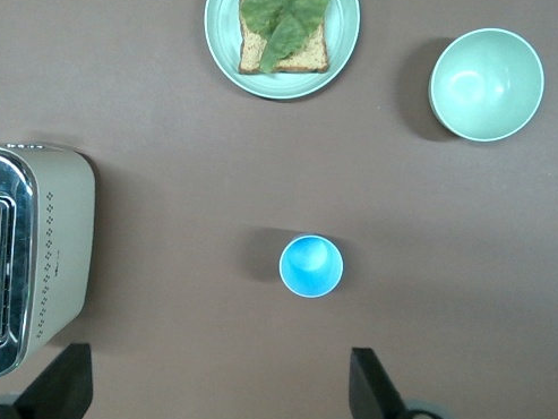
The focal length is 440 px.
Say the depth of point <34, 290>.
around 17.7 inches
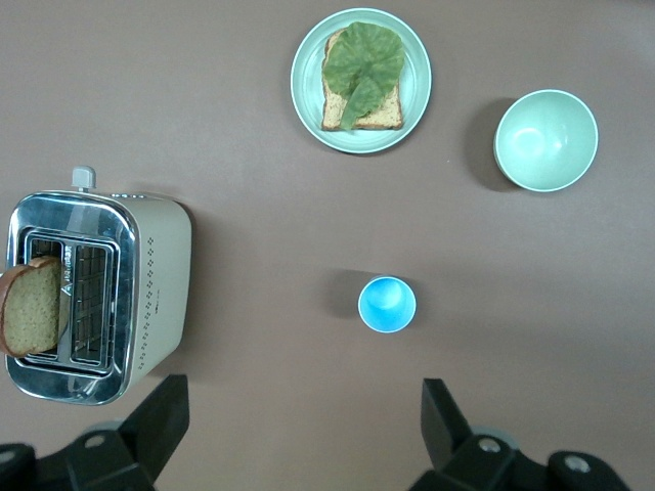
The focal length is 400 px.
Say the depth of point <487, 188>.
around 23.3 inches
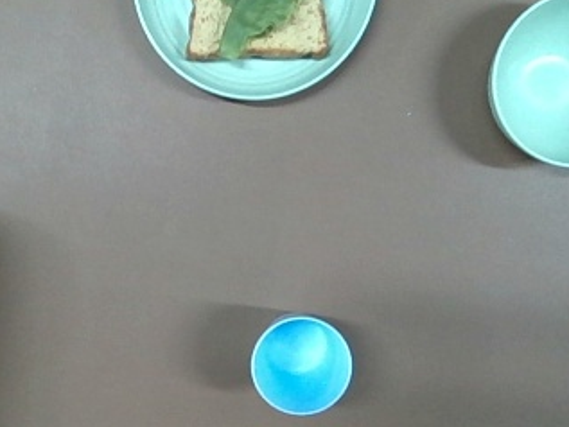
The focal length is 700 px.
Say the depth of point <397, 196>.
around 24.3 inches
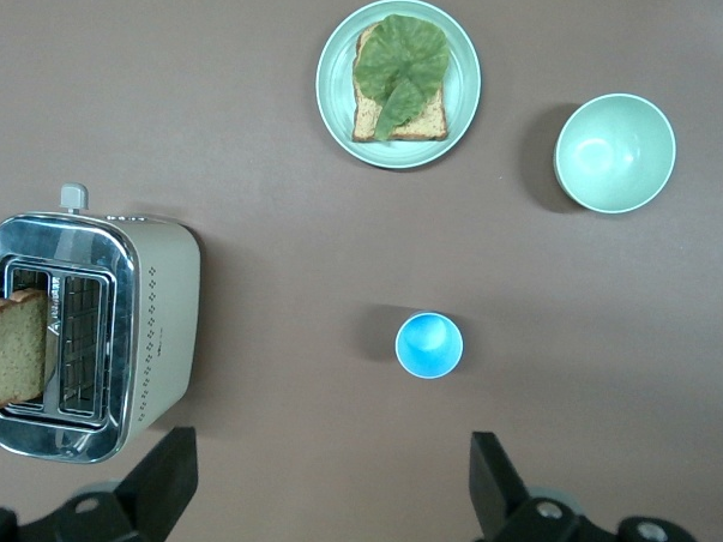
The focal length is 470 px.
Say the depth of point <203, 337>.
around 24.9 inches
